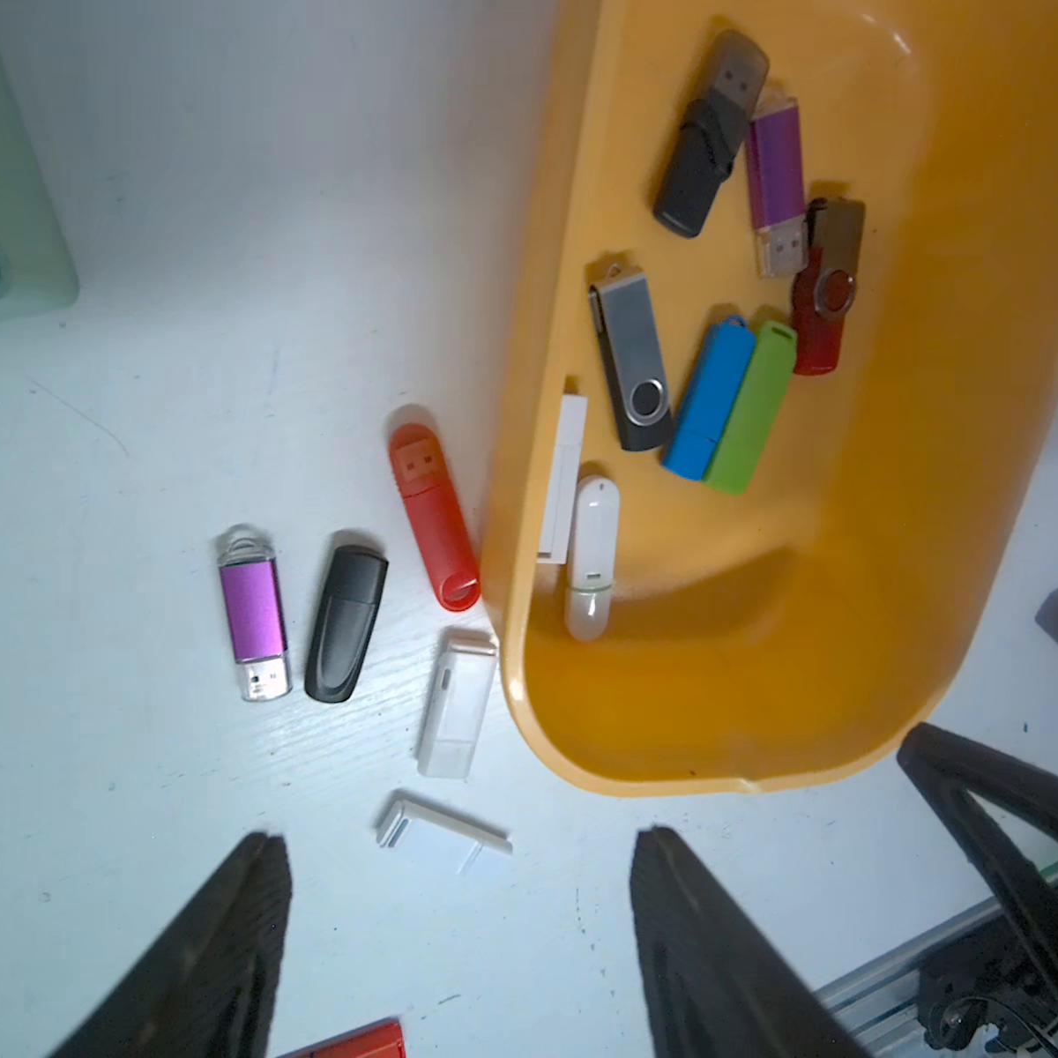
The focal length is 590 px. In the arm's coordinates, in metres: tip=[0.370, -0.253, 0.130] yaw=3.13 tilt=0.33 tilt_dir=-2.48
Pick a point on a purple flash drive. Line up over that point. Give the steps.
Purple flash drive: at (253, 627)
Spot straight below the gripper: (382, 594)
Offset right in the picture ≈ -0.042 m
Offset up in the picture ≈ -0.006 m
Picture right, in the arm's axes = (cos(yaw), sin(yaw)) = (cos(3.13), sin(3.13)) = (-1.000, 0.012)
Picture up, in the arm's axes = (-sin(yaw), cos(yaw)) = (-0.012, -1.000)
Move = offset right × picture right + offset up × picture up = -0.042 × (-1.000, 0.012) + (-0.006) × (-0.012, -1.000) = (0.042, 0.005) m
Goal = tip + move = (0.370, -0.253) + (0.042, 0.005) = (0.412, -0.248) m
Length of the move = √(0.042² + 0.005²) = 0.042 m
Already lined up (within 0.02 m)? 0.042 ≥ 0.02, so no
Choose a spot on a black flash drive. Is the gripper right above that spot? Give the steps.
Black flash drive: at (346, 622)
Spot straight below the gripper: (382, 594)
Offset right in the picture ≈ -0.012 m
Offset up in the picture ≈ -0.008 m
Picture right, in the arm's axes = (cos(yaw), sin(yaw)) = (cos(3.13), sin(3.13)) = (-1.000, 0.012)
Picture up, in the arm's axes = (-sin(yaw), cos(yaw)) = (-0.012, -1.000)
Move = offset right × picture right + offset up × picture up = -0.012 × (-1.000, 0.012) + (-0.008) × (-0.012, -1.000) = (0.012, 0.008) m
Goal = tip + move = (0.370, -0.253) + (0.012, 0.008) = (0.382, -0.245) m
Length of the move = √(0.012² + 0.008²) = 0.014 m
Lined up (within 0.02 m)? 0.014 < 0.02, so yes
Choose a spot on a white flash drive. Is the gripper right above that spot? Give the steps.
White flash drive: at (456, 704)
Spot straight below the gripper: (382, 594)
Offset right in the picture ≈ 0.026 m
Offset up in the picture ≈ -0.044 m
Picture right, in the arm's axes = (cos(yaw), sin(yaw)) = (cos(3.13), sin(3.13)) = (-1.000, 0.012)
Picture up, in the arm's axes = (-sin(yaw), cos(yaw)) = (-0.012, -1.000)
Move = offset right × picture right + offset up × picture up = 0.026 × (-1.000, 0.012) + (-0.044) × (-0.012, -1.000) = (-0.025, 0.044) m
Goal = tip + move = (0.370, -0.253) + (-0.025, 0.044) = (0.345, -0.209) m
Length of the move = √((-0.025)² + 0.044²) = 0.051 m
Lined up (within 0.02 m)? 0.051 ≥ 0.02, so no
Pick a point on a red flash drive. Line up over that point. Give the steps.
Red flash drive: at (434, 508)
Spot straight below the gripper: (382, 594)
Offset right in the picture ≈ 0.018 m
Offset up in the picture ≈ 0.027 m
Picture right, in the arm's axes = (cos(yaw), sin(yaw)) = (cos(3.13), sin(3.13)) = (-1.000, 0.012)
Picture up, in the arm's axes = (-sin(yaw), cos(yaw)) = (-0.012, -1.000)
Move = offset right × picture right + offset up × picture up = 0.018 × (-1.000, 0.012) + 0.027 × (-0.012, -1.000) = (-0.018, -0.027) m
Goal = tip + move = (0.370, -0.253) + (-0.018, -0.027) = (0.352, -0.280) m
Length of the move = √((-0.018)² + (-0.027)²) = 0.032 m
Already lined up (within 0.02 m)? 0.032 ≥ 0.02, so no
